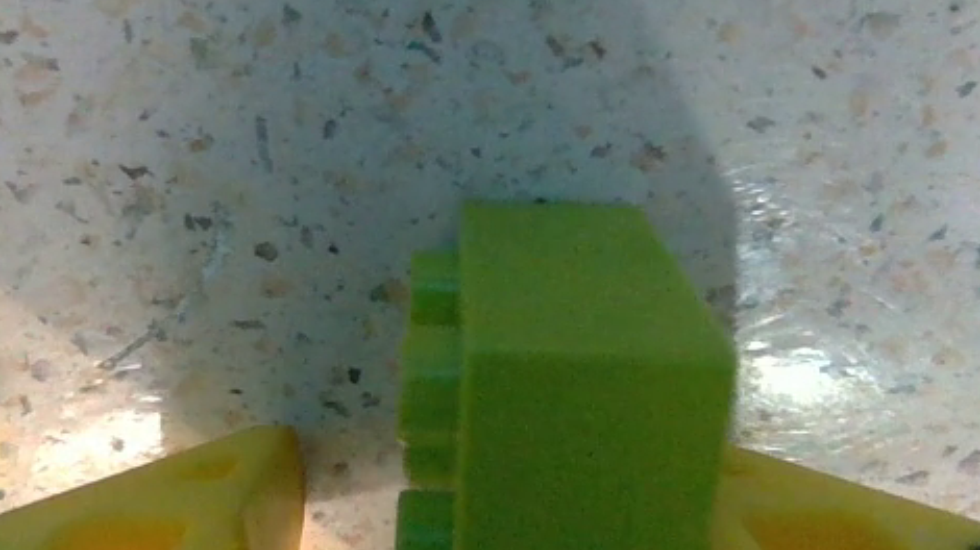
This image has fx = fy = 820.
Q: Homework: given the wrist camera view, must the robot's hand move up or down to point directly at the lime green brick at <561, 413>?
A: up
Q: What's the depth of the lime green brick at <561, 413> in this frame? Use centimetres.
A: 5.7
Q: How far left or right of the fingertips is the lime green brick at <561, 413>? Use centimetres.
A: 0.7 to the right
